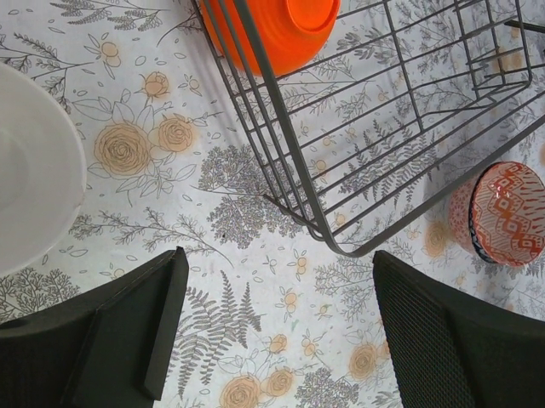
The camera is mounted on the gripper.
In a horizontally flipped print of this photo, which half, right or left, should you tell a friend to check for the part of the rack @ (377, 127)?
Left
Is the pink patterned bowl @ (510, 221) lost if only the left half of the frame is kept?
Yes
